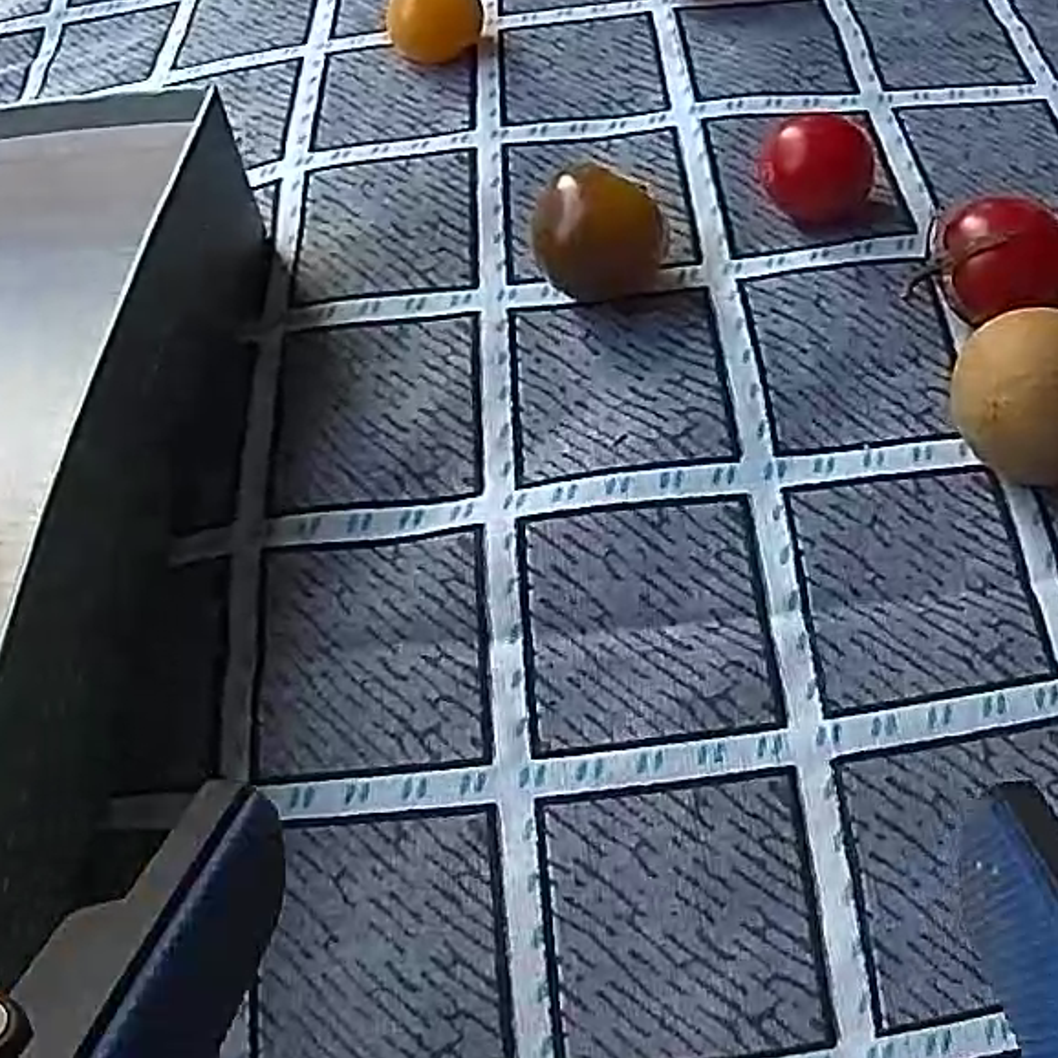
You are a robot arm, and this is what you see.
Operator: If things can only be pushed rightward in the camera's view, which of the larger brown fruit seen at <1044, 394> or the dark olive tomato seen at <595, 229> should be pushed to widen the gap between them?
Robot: the larger brown fruit
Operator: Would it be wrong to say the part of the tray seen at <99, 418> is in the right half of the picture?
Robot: yes
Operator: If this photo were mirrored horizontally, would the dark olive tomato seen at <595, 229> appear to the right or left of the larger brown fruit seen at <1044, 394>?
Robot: right
